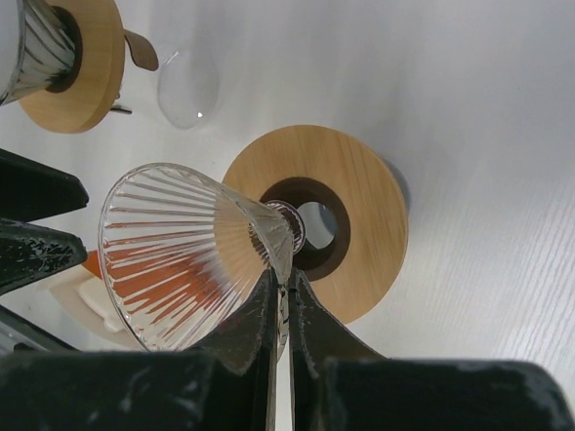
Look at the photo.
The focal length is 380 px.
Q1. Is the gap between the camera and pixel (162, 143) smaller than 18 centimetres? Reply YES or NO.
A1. NO

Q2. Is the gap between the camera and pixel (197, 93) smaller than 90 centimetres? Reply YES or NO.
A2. YES

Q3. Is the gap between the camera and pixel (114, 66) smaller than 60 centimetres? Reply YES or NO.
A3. YES

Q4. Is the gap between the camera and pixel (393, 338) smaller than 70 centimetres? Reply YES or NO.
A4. YES

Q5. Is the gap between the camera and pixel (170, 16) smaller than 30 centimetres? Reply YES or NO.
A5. NO

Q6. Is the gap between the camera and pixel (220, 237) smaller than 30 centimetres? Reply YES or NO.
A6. YES

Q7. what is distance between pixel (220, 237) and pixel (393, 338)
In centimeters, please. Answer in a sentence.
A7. In the real scene, pixel (220, 237) and pixel (393, 338) are separated by 22.4 centimetres, point to point.

